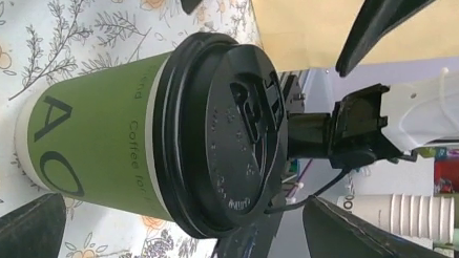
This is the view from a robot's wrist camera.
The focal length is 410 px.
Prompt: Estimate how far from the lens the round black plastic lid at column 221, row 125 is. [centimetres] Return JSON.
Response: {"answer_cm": 15.5}

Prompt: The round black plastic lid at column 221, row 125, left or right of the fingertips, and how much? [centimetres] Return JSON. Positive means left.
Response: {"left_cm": -1.3}

